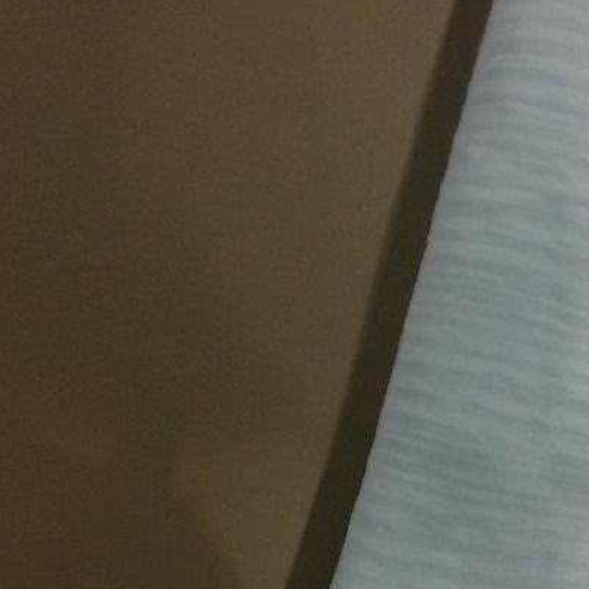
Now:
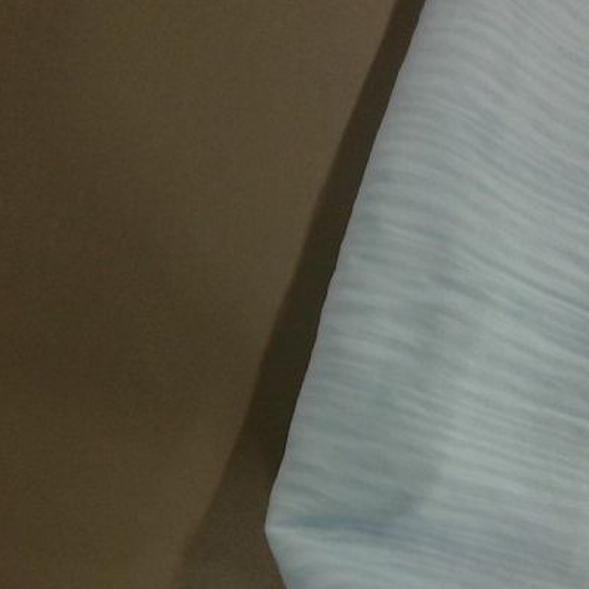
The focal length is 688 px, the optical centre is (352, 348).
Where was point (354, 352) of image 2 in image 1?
[481, 258]
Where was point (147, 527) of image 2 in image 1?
[243, 473]
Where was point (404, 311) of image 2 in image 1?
[539, 207]
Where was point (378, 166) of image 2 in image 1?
[503, 29]
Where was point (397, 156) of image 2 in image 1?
[525, 16]
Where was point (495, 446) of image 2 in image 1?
out of view
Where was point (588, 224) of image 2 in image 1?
out of view
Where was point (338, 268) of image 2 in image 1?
[458, 156]
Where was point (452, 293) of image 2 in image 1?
out of view
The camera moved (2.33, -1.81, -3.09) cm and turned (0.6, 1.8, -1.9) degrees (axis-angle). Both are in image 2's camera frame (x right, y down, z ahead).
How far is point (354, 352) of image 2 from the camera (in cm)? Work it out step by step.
Match in image 1: (481, 258)
Lens distortion: small
Corrected for the turn = (481, 258) rotated by (-0.6, -1.8, 1.9) degrees = (461, 270)
Shift in x = 461 − 354 = 107 px
Pixels from centre = 461 − 352 = 109 px
Depth = (focal length × move right − pixels from centre × move ahead) ÷ shift = (688 × 2.33 − 109 × (-3.09)) ÷ 107 = (1603.04 − (-336.81)) ÷ 107 = 1939.85 ÷ 107 = 18.1 cm
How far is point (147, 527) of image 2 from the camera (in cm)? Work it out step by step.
Match in image 1: (243, 473)
Lens distortion: small
Corrected for the turn = (243, 473) rotated by (-0.6, -1.8, 1.9) degrees = (216, 477)
Shift in x = 216 − 147 = 69 px
Pixels from centre = 216 − 352 = -136 px
Depth = (focal length × move right − pixels from centre × move ahead) ÷ shift = (688 × 2.33 − (-136) × (-3.09)) ÷ 69 = (1603.04 − 420.24) ÷ 69 = 1182.8 ÷ 69 = 17.1 cm
